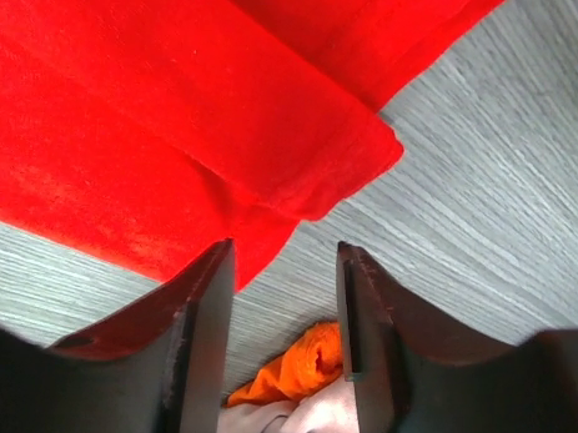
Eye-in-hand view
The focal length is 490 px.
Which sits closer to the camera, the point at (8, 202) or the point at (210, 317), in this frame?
The point at (210, 317) is nearer the lens.

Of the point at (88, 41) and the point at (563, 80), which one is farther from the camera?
Looks like the point at (563, 80).

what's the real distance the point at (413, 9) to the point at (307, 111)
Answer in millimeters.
I'd say 39 mm.

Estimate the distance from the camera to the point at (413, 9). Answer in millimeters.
Its depth is about 126 mm.

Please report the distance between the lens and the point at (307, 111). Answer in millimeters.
Maybe 140 mm.

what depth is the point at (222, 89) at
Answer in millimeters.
I'd estimate 130 mm.

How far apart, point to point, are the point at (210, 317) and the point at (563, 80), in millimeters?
They're about 134 mm apart.

